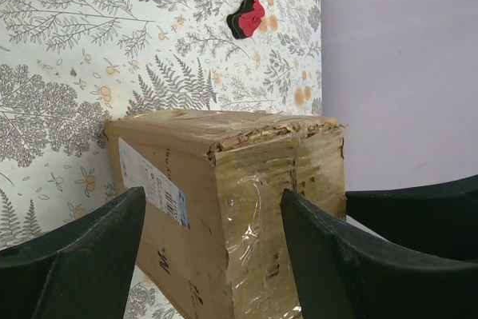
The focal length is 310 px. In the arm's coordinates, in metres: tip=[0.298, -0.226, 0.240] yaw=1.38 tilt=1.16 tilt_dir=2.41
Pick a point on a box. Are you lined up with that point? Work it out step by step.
Box: pixel (214, 171)
Spot straight below the gripper: (37, 181)
Error right in the picture ≈ 0.004 m
Error up in the picture ≈ 0.012 m
Picture right, in the arm's axes = (cos(yaw), sin(yaw)) = (cos(1.38), sin(1.38)) = (0.190, 0.982)
Picture up, in the arm's axes = (-sin(yaw), cos(yaw)) = (-0.982, 0.190)
Move = error right * picture right + error up * picture up = 0.004 * (0.190, 0.982) + 0.012 * (-0.982, 0.190) = (-0.011, 0.006) m
New position = tip + move = (0.298, -0.226) + (-0.011, 0.006) = (0.287, -0.220) m
Distance to move = sqrt((-0.011)^2 + 0.006^2) = 0.013 m
Lined up (within 0.02 m)? 0.013 < 0.02, so yes
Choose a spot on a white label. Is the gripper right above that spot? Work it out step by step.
White label: pixel (164, 195)
Spot straight below the gripper: (37, 181)
Error right in the picture ≈ 0.029 m
Error up in the picture ≈ -0.006 m
Picture right, in the arm's axes = (cos(yaw), sin(yaw)) = (cos(1.38), sin(1.38)) = (0.190, 0.982)
Picture up, in the arm's axes = (-sin(yaw), cos(yaw)) = (-0.982, 0.190)
Move = error right * picture right + error up * picture up = 0.029 * (0.190, 0.982) + (-0.006) * (-0.982, 0.190) = (0.011, 0.027) m
New position = tip + move = (0.298, -0.226) + (0.011, 0.027) = (0.309, -0.199) m
Distance to move = sqrt(0.011^2 + 0.027^2) = 0.029 m
Lined up (within 0.02 m)? 0.029 >= 0.02, so no
